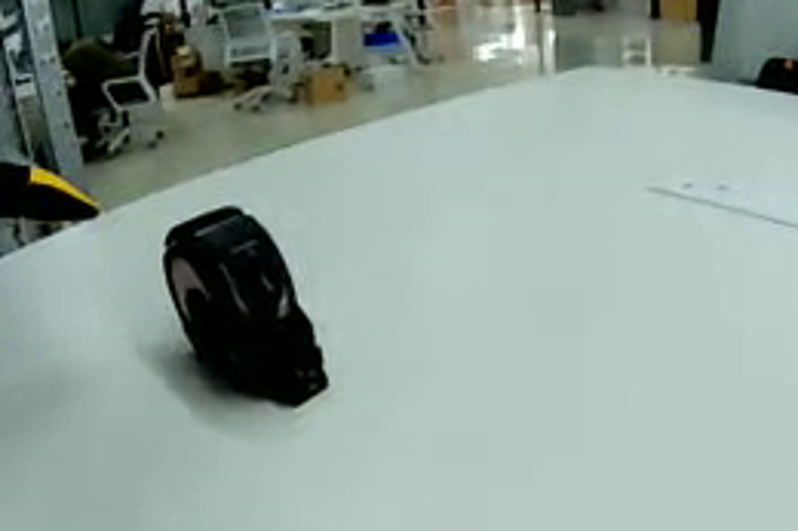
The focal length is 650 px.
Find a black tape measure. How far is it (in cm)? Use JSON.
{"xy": [247, 326], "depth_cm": 31.2}
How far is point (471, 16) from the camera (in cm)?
474.6
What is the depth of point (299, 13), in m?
4.387
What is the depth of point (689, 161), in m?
0.599
